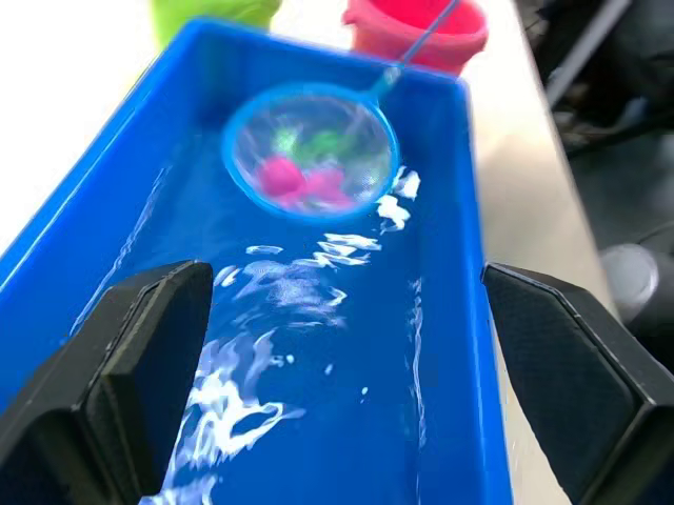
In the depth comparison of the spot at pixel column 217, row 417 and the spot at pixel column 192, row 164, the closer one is the spot at pixel column 217, row 417.
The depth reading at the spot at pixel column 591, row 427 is 6.2 cm.
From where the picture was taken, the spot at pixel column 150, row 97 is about 20.5 cm away.
